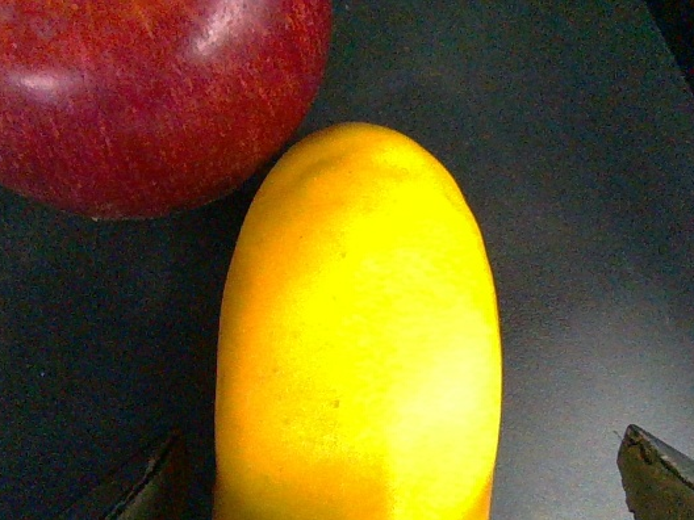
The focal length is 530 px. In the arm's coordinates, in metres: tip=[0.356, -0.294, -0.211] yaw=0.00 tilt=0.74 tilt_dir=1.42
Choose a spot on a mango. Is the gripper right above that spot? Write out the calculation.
Mango: pixel (356, 381)
Spot straight below the gripper: (391, 438)
Offset right in the picture ≈ -0.011 m
Offset up in the picture ≈ 0.009 m
Picture right, in the arm's axes = (cos(yaw), sin(yaw)) = (cos(0.00), sin(0.00)) = (1.000, 0.000)
Picture up, in the arm's axes = (-sin(yaw), cos(yaw)) = (0.000, 1.000)
Move = offset right × picture right + offset up × picture up = -0.011 × (1.000, 0.000) + 0.009 × (0.000, 1.000) = (-0.011, 0.009) m
Goal = tip + move = (0.356, -0.294) + (-0.011, 0.009) = (0.345, -0.285) m
Distance to move = √((-0.011)² + 0.009²) = 0.014 m
Lined up (within 0.02 m)? 0.014 < 0.02, so yes
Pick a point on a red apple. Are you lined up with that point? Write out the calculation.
Red apple: pixel (126, 91)
Spot straight below the gripper: (391, 438)
Offset right in the picture ≈ -0.045 m
Offset up in the picture ≈ 0.049 m
Picture right, in the arm's axes = (cos(yaw), sin(yaw)) = (cos(0.00), sin(0.00)) = (1.000, 0.000)
Picture up, in the arm's axes = (-sin(yaw), cos(yaw)) = (0.000, 1.000)
Move = offset right × picture right + offset up × picture up = -0.045 × (1.000, 0.000) + 0.049 × (0.000, 1.000) = (-0.045, 0.049) m
Goal = tip + move = (0.356, -0.294) + (-0.045, 0.049) = (0.311, -0.245) m
Distance to move = √((-0.045)² + 0.049²) = 0.067 m
Lined up (within 0.02 m)? 0.067 ≥ 0.02, so no
